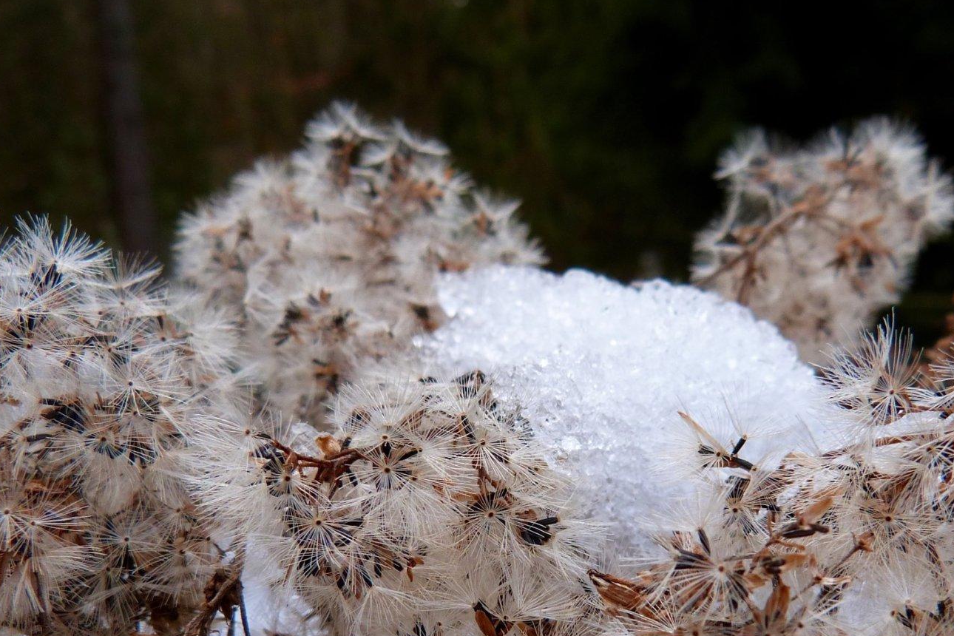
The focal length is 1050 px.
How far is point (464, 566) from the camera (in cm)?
9.7
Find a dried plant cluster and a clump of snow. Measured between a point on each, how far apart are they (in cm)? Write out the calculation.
Dried plant cluster: pixel (340, 254), depth: about 14.1 cm
Clump of snow: pixel (625, 379), depth: about 11.2 cm
Difference in the image plane: about 4.1 cm
Depth difference = 14.1 - 11.2 = 2.9 cm
Distance = sqrt(difference in the image plane^2 + depth difference^2) = sqrt(4.1^2 + 2.9^2) = 5.0 cm
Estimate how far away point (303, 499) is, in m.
0.097
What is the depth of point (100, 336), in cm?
10.4
